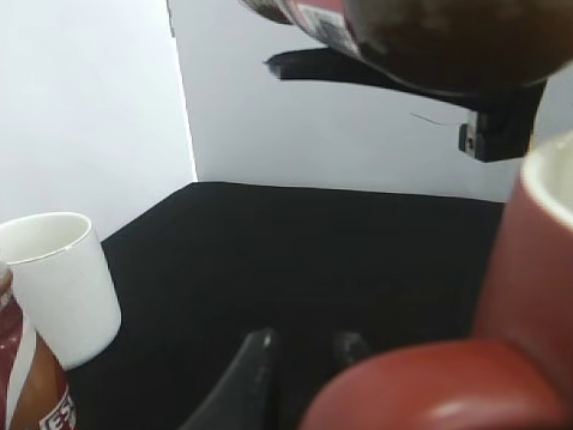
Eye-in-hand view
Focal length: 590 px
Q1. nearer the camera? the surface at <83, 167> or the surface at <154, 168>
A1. Looking at the surface at <83, 167> and the surface at <154, 168>, what sits nearer the lens is the surface at <83, 167>.

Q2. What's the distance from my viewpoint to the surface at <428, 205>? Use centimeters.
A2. The range from the camera to the surface at <428, 205> is 62.4 centimetres.

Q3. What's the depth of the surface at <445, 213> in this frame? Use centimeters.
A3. The distance between the lens and the surface at <445, 213> is 60.3 centimetres.

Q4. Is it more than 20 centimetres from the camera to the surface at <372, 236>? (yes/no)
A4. Yes

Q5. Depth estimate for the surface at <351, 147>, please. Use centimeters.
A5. The camera sees the surface at <351, 147> at a depth of 67.5 centimetres.

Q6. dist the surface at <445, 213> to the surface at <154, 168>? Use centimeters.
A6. From the surface at <445, 213> to the surface at <154, 168> it is 33.1 centimetres.

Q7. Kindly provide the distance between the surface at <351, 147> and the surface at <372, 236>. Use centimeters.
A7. The distance from the surface at <351, 147> to the surface at <372, 236> is 14.6 centimetres.

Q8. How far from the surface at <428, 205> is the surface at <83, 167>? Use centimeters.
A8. Taking depth into account, the surface at <83, 167> and the surface at <428, 205> are 35.3 centimetres apart.

